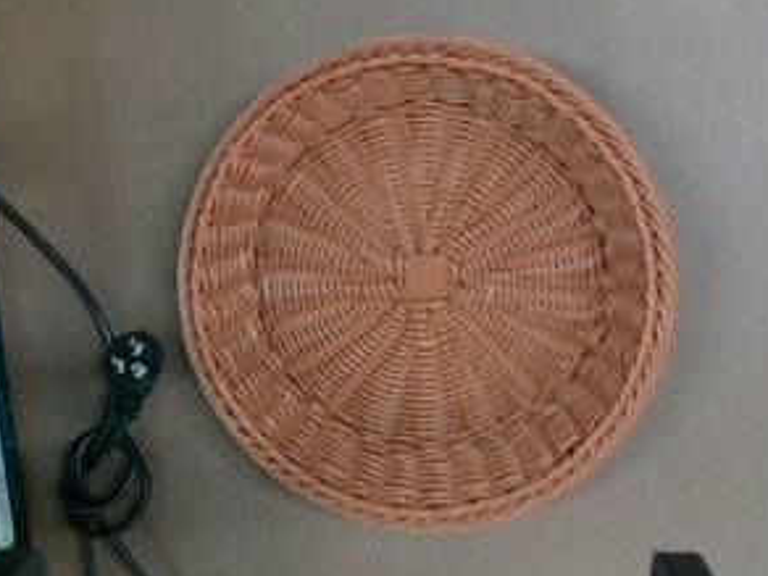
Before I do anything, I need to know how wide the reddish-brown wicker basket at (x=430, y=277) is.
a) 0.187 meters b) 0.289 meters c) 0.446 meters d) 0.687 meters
b) 0.289 meters
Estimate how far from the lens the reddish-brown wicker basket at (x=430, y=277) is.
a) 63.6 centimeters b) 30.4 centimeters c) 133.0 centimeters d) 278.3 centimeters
a) 63.6 centimeters
